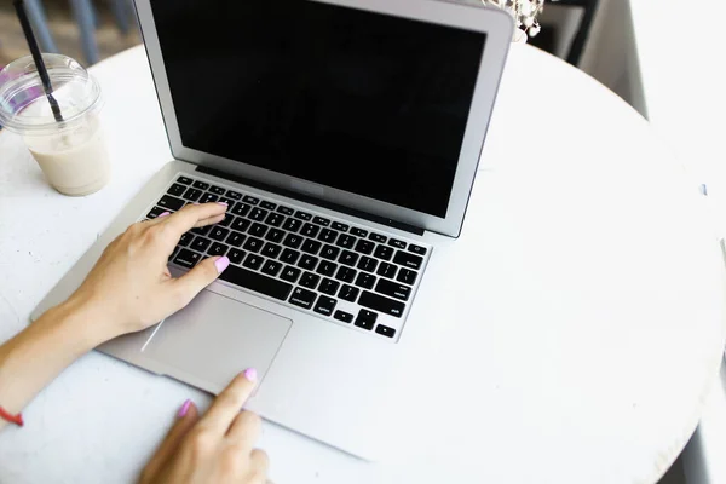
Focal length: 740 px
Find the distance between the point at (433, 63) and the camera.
about 0.594 m
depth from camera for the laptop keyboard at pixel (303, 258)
about 0.681 m
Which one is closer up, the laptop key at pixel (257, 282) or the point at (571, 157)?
the laptop key at pixel (257, 282)
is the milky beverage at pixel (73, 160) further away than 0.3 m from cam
yes
